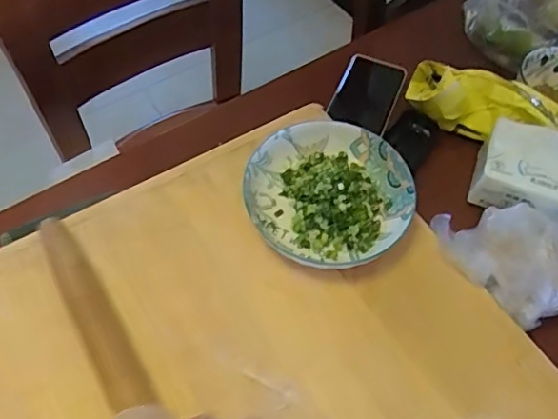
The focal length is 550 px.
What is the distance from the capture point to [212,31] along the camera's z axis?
101.5 cm

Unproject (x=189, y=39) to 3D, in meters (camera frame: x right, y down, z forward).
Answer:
(-0.161, -0.307, 0.993)

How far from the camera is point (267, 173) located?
0.601m

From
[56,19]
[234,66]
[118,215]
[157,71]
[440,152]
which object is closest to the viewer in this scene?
[118,215]

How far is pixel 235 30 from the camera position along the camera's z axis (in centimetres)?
104.3

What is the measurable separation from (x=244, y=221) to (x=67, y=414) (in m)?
0.232

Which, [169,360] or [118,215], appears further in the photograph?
[118,215]

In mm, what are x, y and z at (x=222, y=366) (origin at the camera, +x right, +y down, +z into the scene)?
(-51, 141, 495)

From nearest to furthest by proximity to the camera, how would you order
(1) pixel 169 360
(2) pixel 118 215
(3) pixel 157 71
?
(1) pixel 169 360, (2) pixel 118 215, (3) pixel 157 71

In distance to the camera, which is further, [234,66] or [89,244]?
[234,66]

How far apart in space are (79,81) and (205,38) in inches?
9.68

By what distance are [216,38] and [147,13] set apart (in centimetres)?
15.8

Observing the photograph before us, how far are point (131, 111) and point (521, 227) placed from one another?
135.4 centimetres

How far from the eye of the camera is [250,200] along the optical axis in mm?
570

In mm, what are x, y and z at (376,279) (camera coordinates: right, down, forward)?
(98, 70, 551)

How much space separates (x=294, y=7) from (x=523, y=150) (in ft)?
5.034

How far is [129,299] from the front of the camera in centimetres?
50.2

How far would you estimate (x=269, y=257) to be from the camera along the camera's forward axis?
53.8 cm

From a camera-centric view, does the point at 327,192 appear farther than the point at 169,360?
Yes

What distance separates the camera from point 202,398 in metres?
0.481

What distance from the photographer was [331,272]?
1.794 ft

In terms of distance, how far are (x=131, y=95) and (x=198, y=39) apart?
693 millimetres

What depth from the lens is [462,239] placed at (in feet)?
1.881
